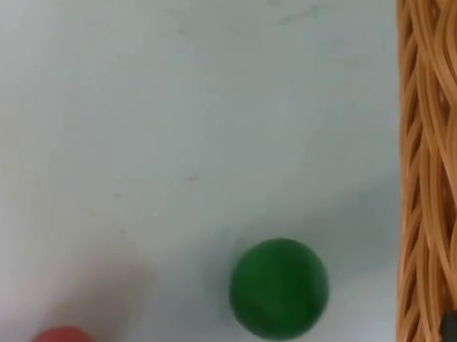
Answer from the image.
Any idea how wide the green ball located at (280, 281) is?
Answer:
4.2 cm.
